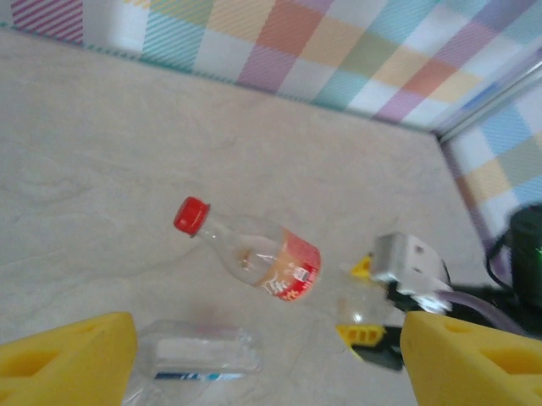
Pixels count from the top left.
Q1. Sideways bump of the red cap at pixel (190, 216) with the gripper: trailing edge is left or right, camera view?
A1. Right

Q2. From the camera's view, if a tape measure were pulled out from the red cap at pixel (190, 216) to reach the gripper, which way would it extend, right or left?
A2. Right

